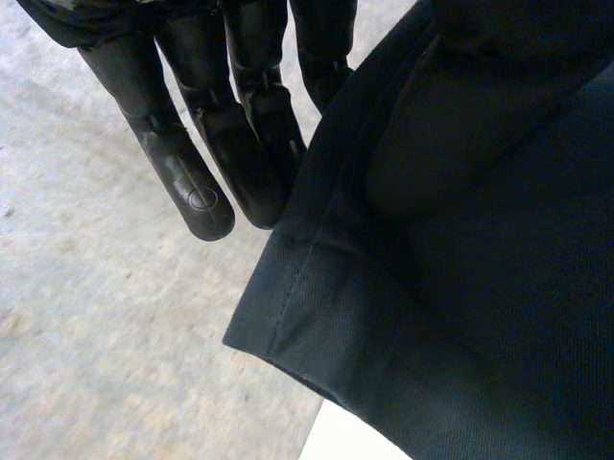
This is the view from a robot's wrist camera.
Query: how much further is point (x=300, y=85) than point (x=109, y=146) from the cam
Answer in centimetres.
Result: 9 centimeters
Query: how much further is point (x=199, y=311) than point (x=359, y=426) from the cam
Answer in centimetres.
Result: 12 centimeters
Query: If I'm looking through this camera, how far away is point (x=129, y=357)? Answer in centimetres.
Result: 48 centimeters
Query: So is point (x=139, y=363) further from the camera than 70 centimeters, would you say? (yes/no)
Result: no
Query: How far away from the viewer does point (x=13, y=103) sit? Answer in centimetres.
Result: 52 centimeters
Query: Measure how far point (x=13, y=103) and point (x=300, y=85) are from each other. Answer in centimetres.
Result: 41 centimeters
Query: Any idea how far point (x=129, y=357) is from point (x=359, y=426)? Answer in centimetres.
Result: 30 centimeters
